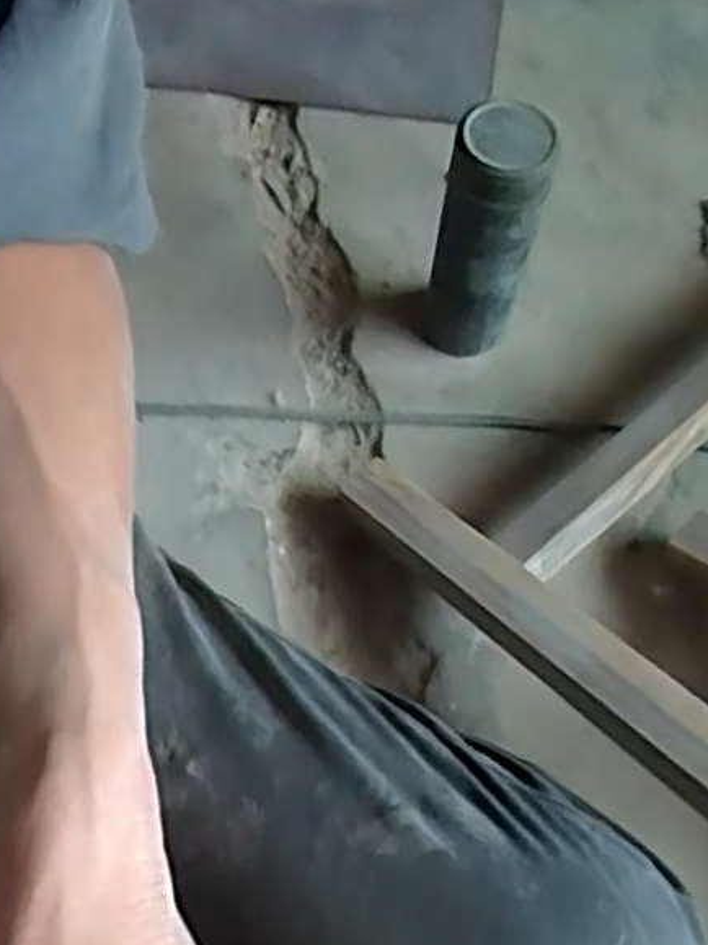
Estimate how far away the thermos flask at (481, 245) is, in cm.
78.2
